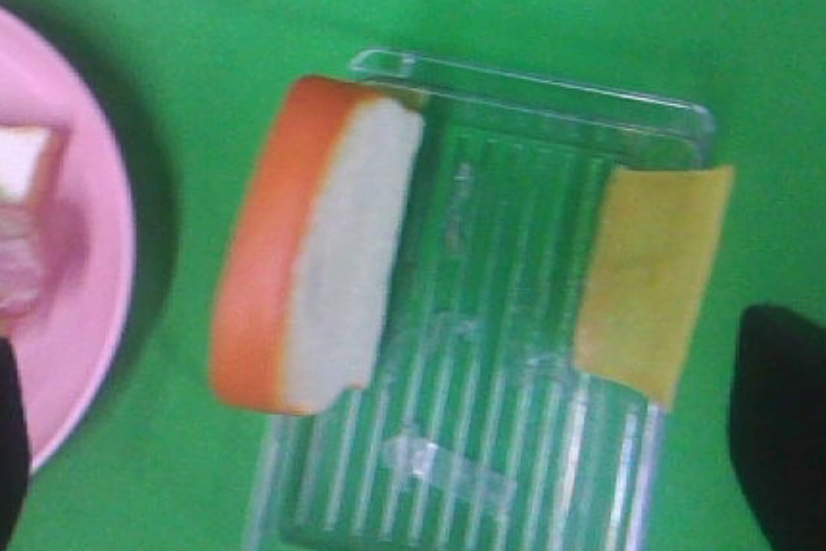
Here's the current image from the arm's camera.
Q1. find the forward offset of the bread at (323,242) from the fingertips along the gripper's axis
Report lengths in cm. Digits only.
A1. 13.3

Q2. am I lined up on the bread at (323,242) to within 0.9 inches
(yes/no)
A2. no

